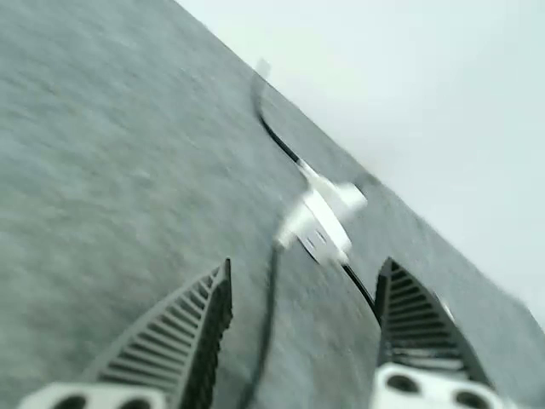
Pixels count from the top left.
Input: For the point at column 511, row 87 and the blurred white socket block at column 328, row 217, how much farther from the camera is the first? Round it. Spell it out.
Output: twelve centimetres
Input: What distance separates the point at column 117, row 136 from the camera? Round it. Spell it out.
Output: twenty-four centimetres
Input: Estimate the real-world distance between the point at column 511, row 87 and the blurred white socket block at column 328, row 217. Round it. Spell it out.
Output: twenty-eight centimetres
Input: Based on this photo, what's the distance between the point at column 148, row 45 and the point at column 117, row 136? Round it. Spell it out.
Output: twelve centimetres
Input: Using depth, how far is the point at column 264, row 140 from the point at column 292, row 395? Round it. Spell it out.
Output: twenty-two centimetres
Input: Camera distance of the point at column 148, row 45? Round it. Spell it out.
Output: thirty-one centimetres
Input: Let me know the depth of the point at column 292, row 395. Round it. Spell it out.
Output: twenty-two centimetres
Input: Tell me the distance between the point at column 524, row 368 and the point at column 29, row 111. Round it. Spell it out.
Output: sixty-three centimetres
